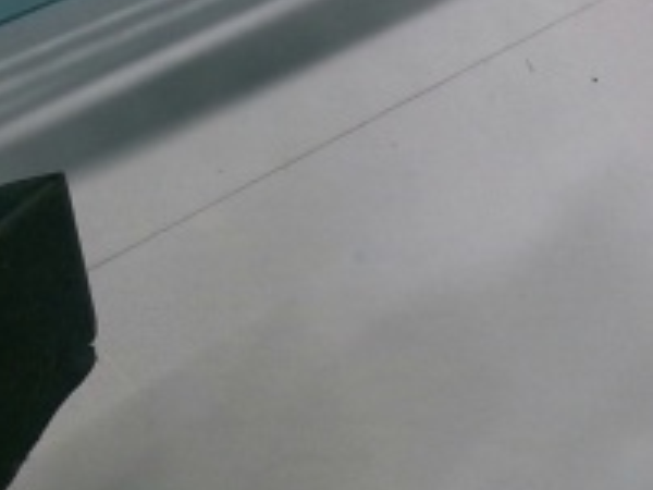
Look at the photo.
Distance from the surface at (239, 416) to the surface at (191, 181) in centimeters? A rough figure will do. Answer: 5 cm
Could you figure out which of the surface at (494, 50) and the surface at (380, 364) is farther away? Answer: The surface at (494, 50)
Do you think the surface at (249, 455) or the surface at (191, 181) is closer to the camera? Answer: The surface at (249, 455)
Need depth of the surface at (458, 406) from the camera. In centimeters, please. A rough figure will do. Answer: 13 cm
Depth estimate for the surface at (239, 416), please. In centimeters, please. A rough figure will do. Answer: 13 cm
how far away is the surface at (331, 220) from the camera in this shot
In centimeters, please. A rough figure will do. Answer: 14 cm
